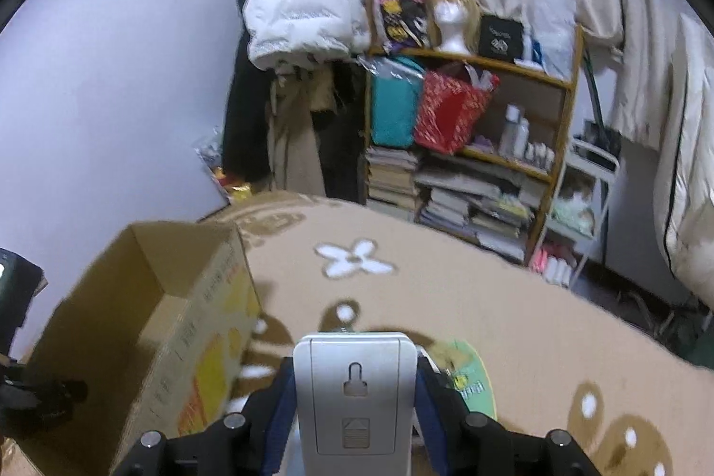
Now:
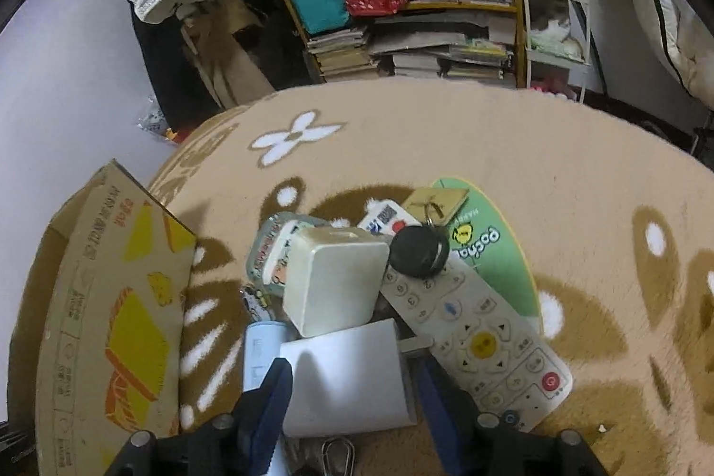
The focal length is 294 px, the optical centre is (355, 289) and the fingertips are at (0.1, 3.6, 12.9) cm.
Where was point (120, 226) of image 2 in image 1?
[227, 282]
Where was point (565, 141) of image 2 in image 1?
[548, 326]
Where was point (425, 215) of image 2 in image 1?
[442, 364]
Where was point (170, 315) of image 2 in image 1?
[233, 365]
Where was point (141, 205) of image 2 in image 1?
[241, 270]
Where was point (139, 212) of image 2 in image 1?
[239, 276]
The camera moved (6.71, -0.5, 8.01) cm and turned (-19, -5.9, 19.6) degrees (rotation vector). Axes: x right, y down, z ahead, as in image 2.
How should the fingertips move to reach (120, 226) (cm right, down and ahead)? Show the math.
Same point in image 1: (227, 282)
Lens distortion: too large to triangulate
Depth by eye ≈ 14.4 cm
Right of the camera ≈ -15.5 cm
Down from the camera ≈ -4.2 cm
From the fingertips = (right, down, depth) - fingertips = (-15.5, -4.2, 14.4) - (0.1, 3.6, 12.9) = (-15.6, -7.8, 1.5) cm
If I closed now, would that point be between the fingertips? no
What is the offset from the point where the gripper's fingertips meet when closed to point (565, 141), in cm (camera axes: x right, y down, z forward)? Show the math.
Same point in image 1: (548, 326)
Lens distortion: too large to triangulate
Depth by eye ≈ 18.6 cm
Right of the camera ≈ 18.7 cm
Down from the camera ≈ -13.1 cm
From the fingertips = (right, down, depth) - fingertips = (18.7, -13.1, 18.6) - (0.1, 3.6, 12.9) = (18.6, -16.7, 5.7) cm
If I closed now, would that point be between the fingertips? no
